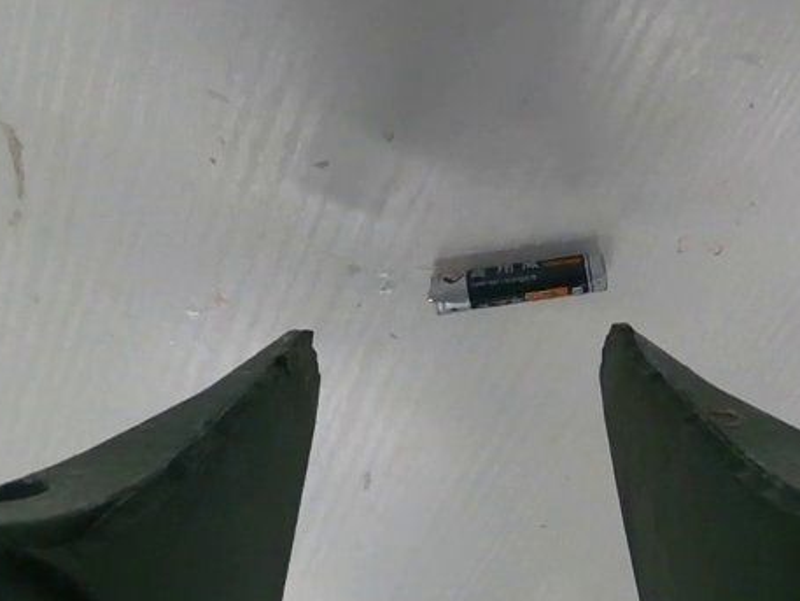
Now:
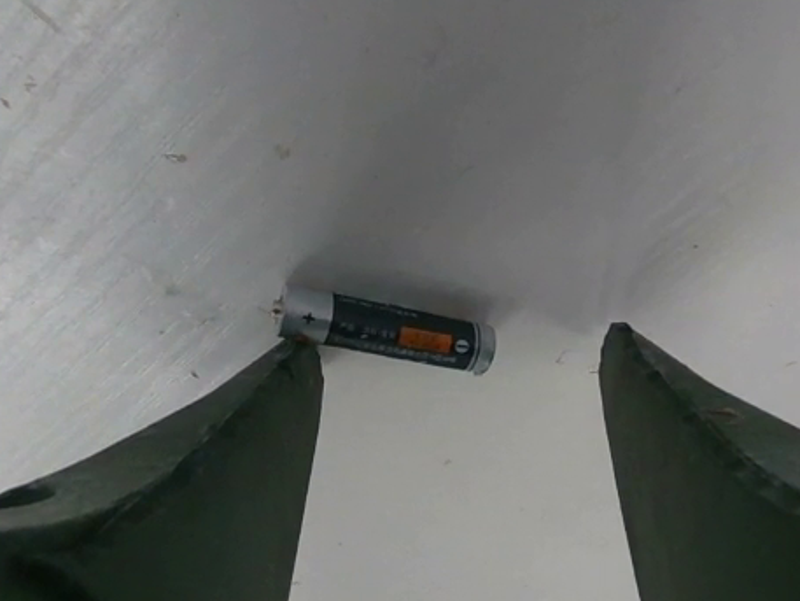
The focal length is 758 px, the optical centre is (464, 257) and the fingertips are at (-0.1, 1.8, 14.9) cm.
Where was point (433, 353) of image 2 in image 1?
[556, 296]
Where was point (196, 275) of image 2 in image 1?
[367, 253]
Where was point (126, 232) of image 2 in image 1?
[310, 231]
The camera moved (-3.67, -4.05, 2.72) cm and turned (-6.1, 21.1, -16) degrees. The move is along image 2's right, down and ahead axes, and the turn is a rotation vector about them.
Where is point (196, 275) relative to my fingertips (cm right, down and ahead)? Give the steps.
Same point in image 1: (367, 253)
Lens distortion: small
Without the rotation = (367, 253) rotated by (6.1, -21.1, 16) degrees = (74, 93)
Shift in y = 93 - 275 = -182 px
Pixels from centre = 93 - 257 = -164 px
Depth = (focal length * move down - pixels from centre * move ahead) / shift = (758 * (-4.05) - (-164) * 2.72) / (-182) = (-3069.9 - (-446.08)) / (-182) = -2623.82 / (-182) = 14.4 cm
Right of the camera = (x - centre x) * depth / focal length = (196 - 464) * 14.4 / 758 = -5.1 cm
Down from the camera = (y - centre y) * depth / focal length = (275 - 257) * 14.4 / 758 = 0.3 cm
Offset = (right, down, depth) - fingertips = (-5.1, 0.3, 14.4) - (-0.1, 1.8, 14.9) = (-5.0, -1.5, -0.5) cm
Would closing now pinch that exact spot? maybe
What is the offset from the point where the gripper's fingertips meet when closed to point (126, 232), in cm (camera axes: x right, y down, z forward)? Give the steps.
Same point in image 1: (310, 231)
Lens distortion: small
Without the rotation = (310, 231) rotated by (6.1, -21.1, 16) degrees = (8, 46)
Shift in y = 46 - 232 = -186 px
Pixels from centre = 46 - 257 = -211 px
Depth = (focal length * move down - pixels from centre * move ahead) / shift = (758 * (-4.05) - (-211) * 2.72) / (-186) = (-3069.9 - (-573.92)) / (-186) = -2495.98 / (-186) = 13.4 cm
Right of the camera = (x - centre x) * depth / focal length = (126 - 464) * 13.4 / 758 = -6.0 cm
Down from the camera = (y - centre y) * depth / focal length = (232 - 257) * 13.4 / 758 = -0.4 cm
Offset = (right, down, depth) - fingertips = (-6.0, -0.4, 13.4) - (-0.1, 1.8, 14.9) = (-5.9, -2.2, -1.5) cm
Would closing now pinch that exact spot? no
